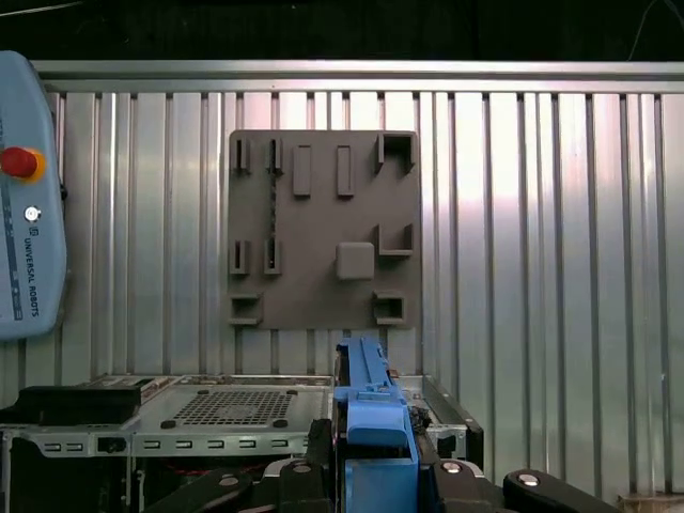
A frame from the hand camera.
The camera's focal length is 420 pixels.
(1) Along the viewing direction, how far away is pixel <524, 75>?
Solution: 47.6 cm.
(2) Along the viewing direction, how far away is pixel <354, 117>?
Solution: 47.0 cm.
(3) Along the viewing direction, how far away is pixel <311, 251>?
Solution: 45.6 cm.
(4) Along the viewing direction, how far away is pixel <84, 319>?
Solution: 45.8 cm.
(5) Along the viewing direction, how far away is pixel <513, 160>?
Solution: 47.3 cm.
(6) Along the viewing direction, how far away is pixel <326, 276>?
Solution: 45.7 cm.
